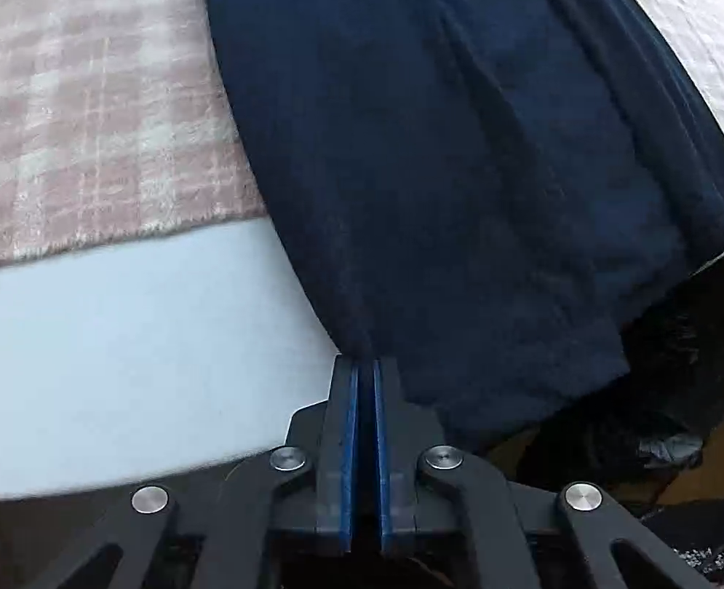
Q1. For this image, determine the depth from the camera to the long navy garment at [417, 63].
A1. Estimated at 15.5cm.

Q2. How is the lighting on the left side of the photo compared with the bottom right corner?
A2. The left side is brightly lit, while the bottom right corner is dark and shadowy.

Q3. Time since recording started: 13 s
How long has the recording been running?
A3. 13 seconds

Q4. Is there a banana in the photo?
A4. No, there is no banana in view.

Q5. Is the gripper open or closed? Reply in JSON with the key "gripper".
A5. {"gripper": "closed"}

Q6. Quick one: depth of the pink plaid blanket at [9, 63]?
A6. 12.1cm or so.

